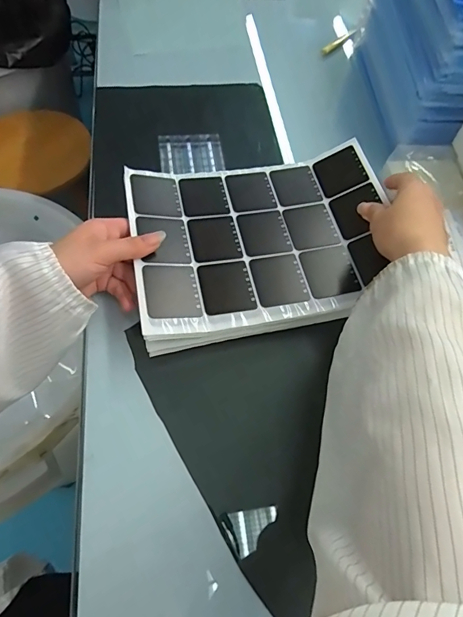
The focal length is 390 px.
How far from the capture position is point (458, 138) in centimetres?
42.6

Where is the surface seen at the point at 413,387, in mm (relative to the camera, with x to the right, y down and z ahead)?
(98, 43, 210)

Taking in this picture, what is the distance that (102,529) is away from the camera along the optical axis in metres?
0.341

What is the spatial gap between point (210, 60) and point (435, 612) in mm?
1316

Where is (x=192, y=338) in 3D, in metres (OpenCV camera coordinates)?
(-0.036, 0.027, 0.358)

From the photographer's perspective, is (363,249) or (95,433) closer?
(95,433)

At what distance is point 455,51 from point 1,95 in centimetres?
95.0

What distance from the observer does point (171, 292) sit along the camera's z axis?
0.361 meters

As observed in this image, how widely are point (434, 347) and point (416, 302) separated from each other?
0.038m

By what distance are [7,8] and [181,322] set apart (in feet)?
4.225

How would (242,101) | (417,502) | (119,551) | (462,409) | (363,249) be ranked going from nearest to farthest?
(417,502), (462,409), (119,551), (363,249), (242,101)

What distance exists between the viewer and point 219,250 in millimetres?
393

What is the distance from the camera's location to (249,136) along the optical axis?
0.649 metres

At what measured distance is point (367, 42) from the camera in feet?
2.027

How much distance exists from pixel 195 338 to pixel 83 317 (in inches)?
3.98

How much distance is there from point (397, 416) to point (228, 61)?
125.9 cm

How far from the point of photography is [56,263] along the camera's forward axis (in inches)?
12.50

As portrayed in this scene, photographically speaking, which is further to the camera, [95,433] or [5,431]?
[5,431]

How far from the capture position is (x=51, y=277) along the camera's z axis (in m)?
0.317

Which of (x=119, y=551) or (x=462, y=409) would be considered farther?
(x=119, y=551)

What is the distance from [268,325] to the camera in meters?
0.372

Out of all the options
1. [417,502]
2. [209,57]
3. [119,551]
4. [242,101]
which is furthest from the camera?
[209,57]

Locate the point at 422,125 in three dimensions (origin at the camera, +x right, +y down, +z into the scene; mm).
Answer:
(221, -212, 451)
